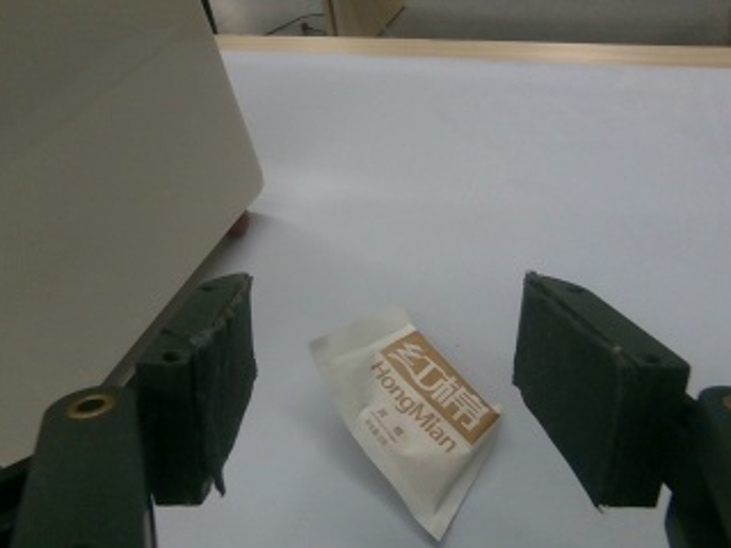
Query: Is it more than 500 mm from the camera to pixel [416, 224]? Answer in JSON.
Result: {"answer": false}
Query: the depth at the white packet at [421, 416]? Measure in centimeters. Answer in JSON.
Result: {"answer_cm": 16.0}
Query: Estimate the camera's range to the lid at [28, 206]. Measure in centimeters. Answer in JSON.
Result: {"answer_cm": 13.7}
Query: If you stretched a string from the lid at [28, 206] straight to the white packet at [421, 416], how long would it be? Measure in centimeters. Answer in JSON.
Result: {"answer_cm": 13.4}
